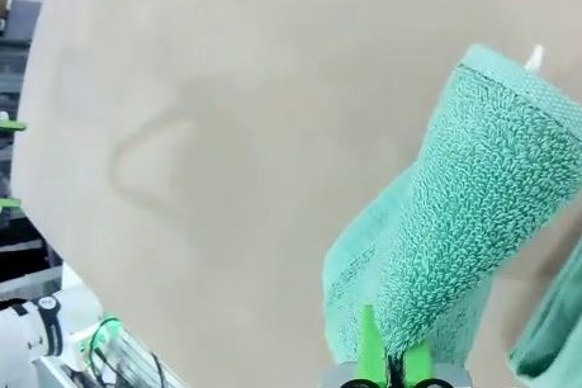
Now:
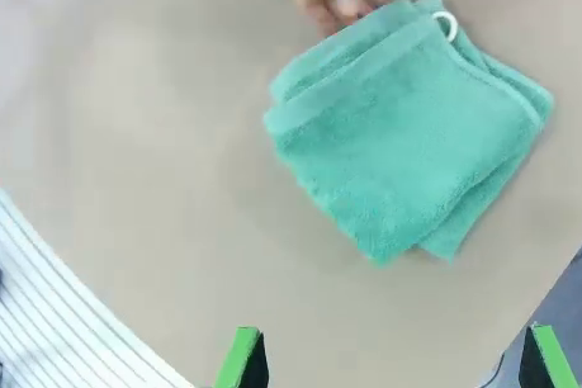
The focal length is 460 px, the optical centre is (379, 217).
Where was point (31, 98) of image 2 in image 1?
[185, 297]
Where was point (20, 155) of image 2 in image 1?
[194, 353]
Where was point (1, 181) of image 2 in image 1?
[181, 374]
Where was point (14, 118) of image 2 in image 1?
[174, 316]
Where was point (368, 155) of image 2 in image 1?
out of view
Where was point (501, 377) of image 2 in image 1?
out of view
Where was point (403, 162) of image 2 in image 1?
out of view
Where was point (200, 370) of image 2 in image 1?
out of view
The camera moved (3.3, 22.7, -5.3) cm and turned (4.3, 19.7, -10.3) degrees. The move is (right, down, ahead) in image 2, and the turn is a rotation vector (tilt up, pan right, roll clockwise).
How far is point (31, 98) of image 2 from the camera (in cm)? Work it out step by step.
Match in image 1: (185, 297)
Lens distortion: too large to triangulate
Depth by eye ≈ 45.6 cm
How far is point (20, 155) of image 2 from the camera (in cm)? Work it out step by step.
Match in image 1: (194, 353)
Lens distortion: too large to triangulate
Depth by eye ≈ 45.8 cm
